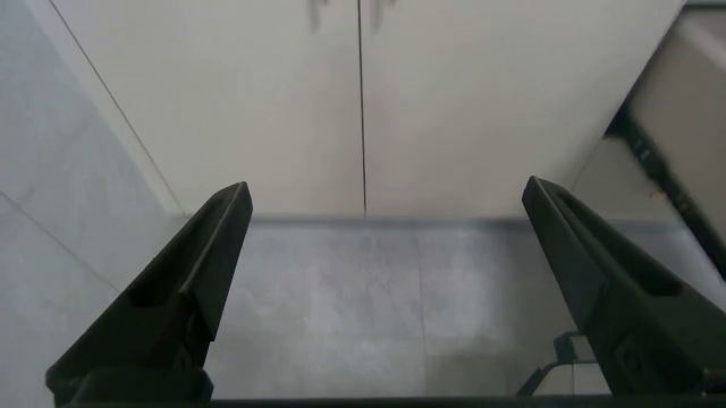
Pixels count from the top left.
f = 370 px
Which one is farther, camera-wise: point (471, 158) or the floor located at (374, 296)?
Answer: the floor located at (374, 296)
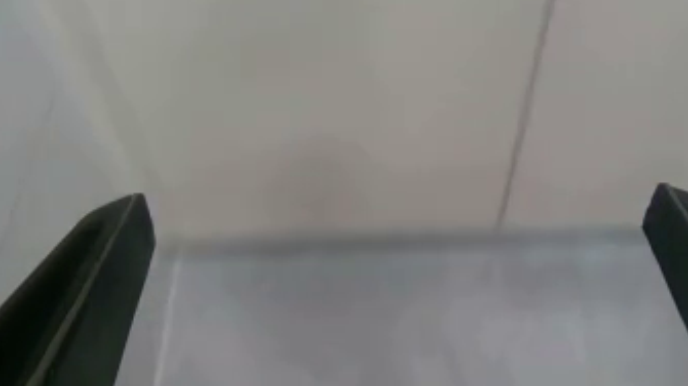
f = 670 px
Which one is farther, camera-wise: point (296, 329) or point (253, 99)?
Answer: point (296, 329)
